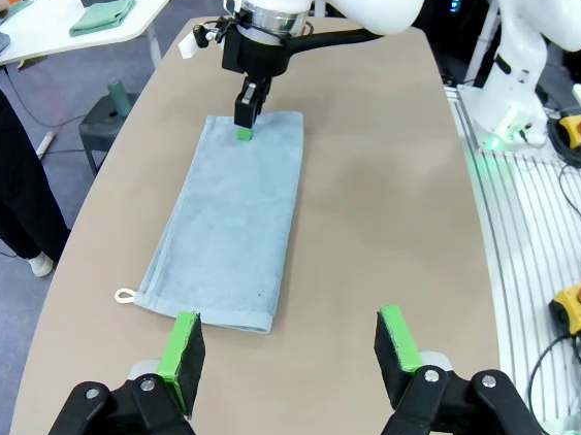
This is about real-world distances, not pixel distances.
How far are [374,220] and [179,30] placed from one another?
2.701m

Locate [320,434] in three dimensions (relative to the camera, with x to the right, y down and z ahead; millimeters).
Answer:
(32, 230, 351)

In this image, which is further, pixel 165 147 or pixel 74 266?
pixel 165 147

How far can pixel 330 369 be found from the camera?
1.286ft

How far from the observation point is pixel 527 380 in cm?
49.1

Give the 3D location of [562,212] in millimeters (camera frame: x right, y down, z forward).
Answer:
(608, -13, 681)

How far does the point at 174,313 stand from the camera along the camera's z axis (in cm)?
42.6

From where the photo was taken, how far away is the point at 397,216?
50.6 centimetres

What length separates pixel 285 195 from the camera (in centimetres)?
52.7

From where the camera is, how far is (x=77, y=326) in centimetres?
41.6

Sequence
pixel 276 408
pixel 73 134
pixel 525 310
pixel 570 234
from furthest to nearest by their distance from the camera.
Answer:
pixel 73 134
pixel 570 234
pixel 525 310
pixel 276 408

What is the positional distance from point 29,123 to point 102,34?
166.4 cm

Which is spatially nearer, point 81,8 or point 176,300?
point 176,300

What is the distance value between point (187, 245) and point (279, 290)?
0.137 meters

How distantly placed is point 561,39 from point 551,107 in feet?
6.850

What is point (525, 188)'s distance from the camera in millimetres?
717

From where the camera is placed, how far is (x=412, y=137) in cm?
59.7

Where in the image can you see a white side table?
(54, 41)

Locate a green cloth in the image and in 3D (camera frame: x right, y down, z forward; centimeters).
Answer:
(105,14), at (-53.6, -59.3, 88.8)
